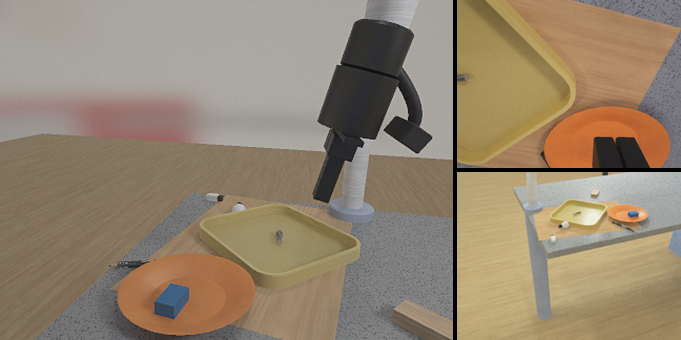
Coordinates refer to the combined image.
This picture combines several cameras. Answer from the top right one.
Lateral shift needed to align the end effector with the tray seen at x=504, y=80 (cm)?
Left 9.8 cm.
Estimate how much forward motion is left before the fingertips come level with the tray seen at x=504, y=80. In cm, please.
14.8 cm.
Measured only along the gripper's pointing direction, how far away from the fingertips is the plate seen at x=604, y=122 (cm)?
15.8 cm.
